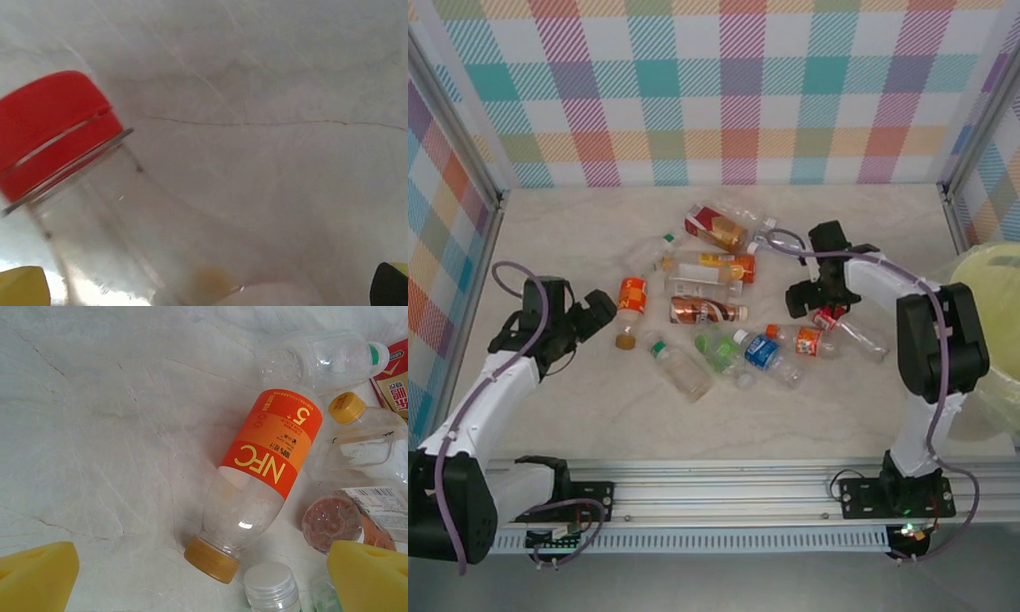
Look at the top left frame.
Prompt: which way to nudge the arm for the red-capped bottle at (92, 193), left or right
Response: left

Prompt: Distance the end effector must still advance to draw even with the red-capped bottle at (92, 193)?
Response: 2.4 centimeters

